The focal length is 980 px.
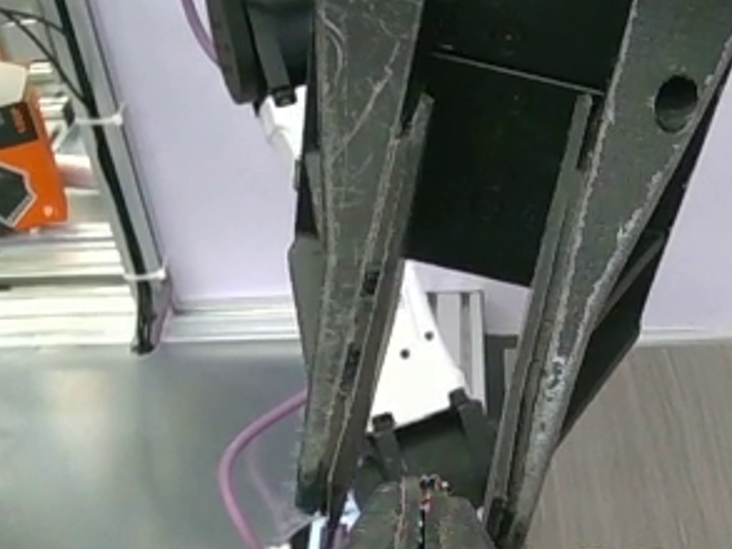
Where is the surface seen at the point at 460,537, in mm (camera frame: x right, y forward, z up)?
(12, 117, -32)

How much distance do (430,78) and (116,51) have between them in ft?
2.04

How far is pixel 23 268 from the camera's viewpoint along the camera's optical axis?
99.9cm

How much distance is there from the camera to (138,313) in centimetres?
87.2

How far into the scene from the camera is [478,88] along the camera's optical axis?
0.19 m

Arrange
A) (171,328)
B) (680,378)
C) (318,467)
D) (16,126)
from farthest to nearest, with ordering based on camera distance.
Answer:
(16,126)
(171,328)
(680,378)
(318,467)

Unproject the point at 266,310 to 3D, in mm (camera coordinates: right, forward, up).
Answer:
(-87, 879, -34)

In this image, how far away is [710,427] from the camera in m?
0.72

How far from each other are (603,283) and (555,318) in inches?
0.41

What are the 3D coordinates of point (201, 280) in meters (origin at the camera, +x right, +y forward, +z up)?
(-0.145, 0.888, -0.007)

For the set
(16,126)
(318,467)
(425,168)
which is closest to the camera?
(318,467)

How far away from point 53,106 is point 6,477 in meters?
0.42

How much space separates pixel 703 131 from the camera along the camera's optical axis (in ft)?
0.56

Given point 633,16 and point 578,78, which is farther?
point 578,78

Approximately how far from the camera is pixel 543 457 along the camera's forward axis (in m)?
0.16

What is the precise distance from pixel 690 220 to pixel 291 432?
38.2cm

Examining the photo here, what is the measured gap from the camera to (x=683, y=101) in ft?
0.54

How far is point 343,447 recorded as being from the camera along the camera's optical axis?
0.523 ft

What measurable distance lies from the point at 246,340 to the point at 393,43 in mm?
709

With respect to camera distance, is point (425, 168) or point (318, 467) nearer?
point (318, 467)

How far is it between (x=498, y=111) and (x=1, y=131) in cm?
88.5

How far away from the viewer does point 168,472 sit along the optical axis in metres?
0.74
